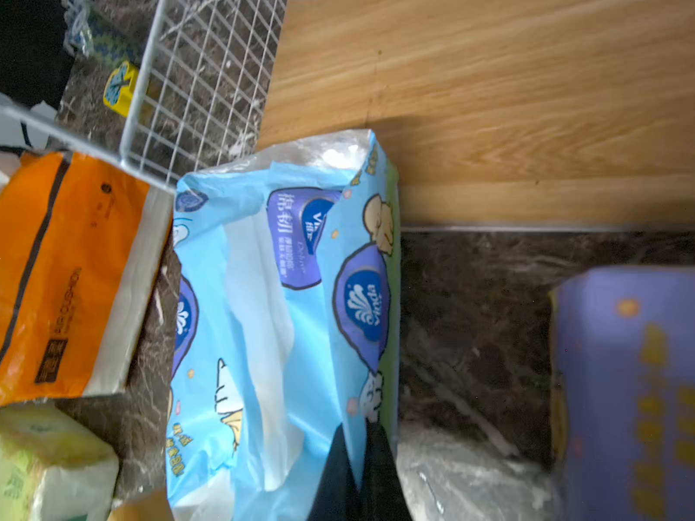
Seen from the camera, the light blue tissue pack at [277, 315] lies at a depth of 10.9 centimeters.
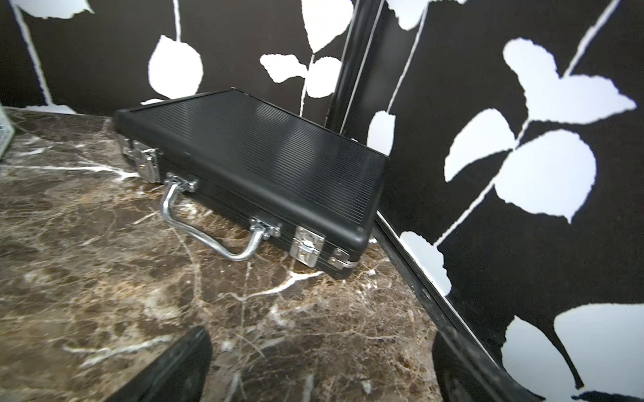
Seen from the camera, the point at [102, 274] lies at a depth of 18.3 centimeters.
